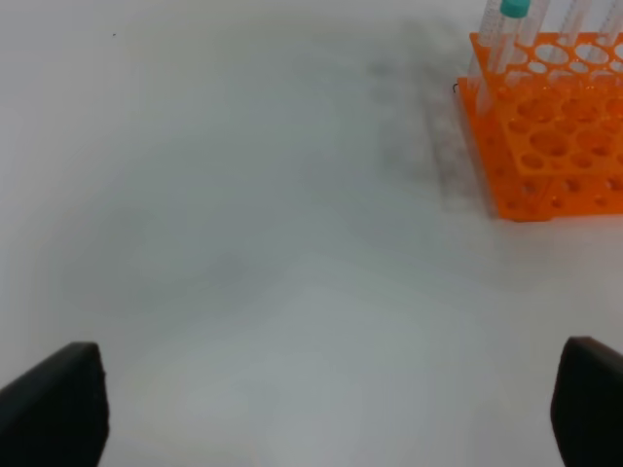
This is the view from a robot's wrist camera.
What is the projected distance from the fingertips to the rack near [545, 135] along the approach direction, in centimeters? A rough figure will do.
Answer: In the gripper's forward direction, the gap from the tips to the rack near [545, 135] measures 31 centimeters.
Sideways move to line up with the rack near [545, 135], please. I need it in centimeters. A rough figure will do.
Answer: Compared with the fingertips, the rack near [545, 135] sits off to the side by 16 centimeters to the right.
